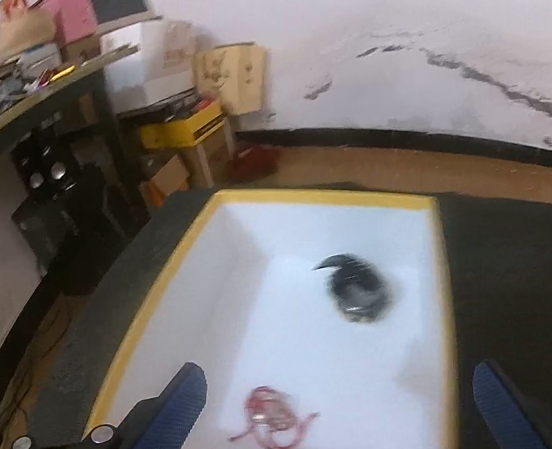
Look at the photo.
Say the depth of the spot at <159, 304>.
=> 278 millimetres from the camera.
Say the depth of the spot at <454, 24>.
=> 1134 millimetres from the camera.
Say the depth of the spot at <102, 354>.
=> 359 millimetres from the camera.
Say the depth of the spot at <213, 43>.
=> 1502 millimetres from the camera.
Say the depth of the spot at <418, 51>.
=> 1272 millimetres from the camera.
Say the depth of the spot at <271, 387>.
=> 292 millimetres from the camera.
